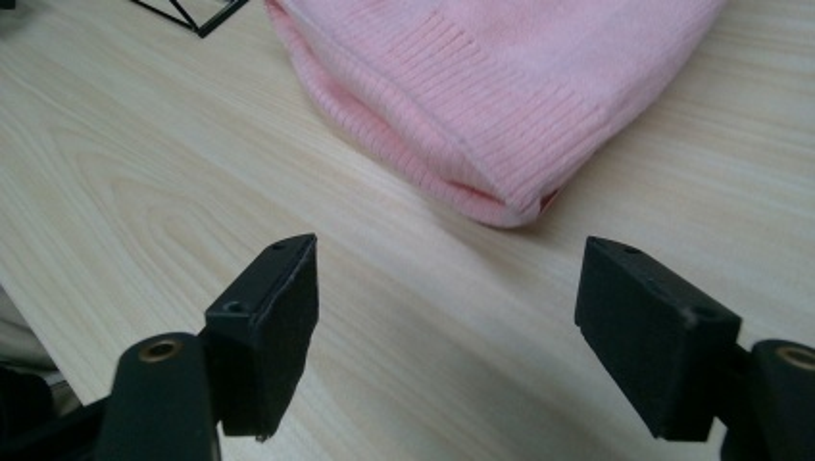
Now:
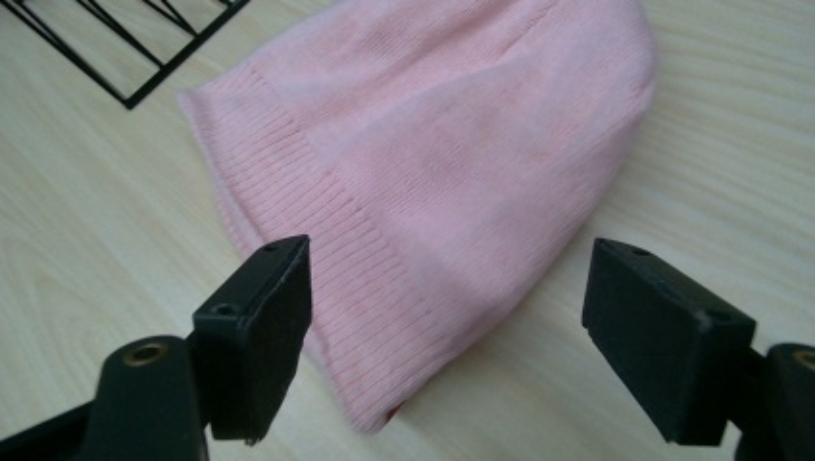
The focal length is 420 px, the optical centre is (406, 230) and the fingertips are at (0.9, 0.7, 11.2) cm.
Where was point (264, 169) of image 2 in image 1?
[364, 24]
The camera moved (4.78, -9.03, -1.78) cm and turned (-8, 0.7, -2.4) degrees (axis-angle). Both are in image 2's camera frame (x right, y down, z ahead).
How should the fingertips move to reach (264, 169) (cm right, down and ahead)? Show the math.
Match in image 1: (364, 24)
Lens distortion: small
Corrected for the turn = (364, 24) rotated by (8, -0.7, 2.4) degrees = (366, -57)
Shift in y = -57 - 169 = -226 px
Pixels from centre = -57 - 230 = -287 px
Depth = (focal length * move down - pixels from centre * move ahead) / shift = (420 * (-9.03) - (-287) * (-1.78)) / (-226) = (-3792.6 - 510.86) / (-226) = -4303.46 / (-226) = 19.0 cm
Right of the camera = (x - centre x) * depth / focal length = (264 - 406) * 19.0 / 420 = -6.4 cm
Down from the camera = (y - centre y) * depth / focal length = (169 - 230) * 19.0 / 420 = -2.8 cm
Offset = (right, down, depth) - fingertips = (-6.4, -2.8, 19.0) - (0.9, 0.7, 11.2) = (-7.3, -3.5, 7.8) cm
Is that point where the fingertips would close? no
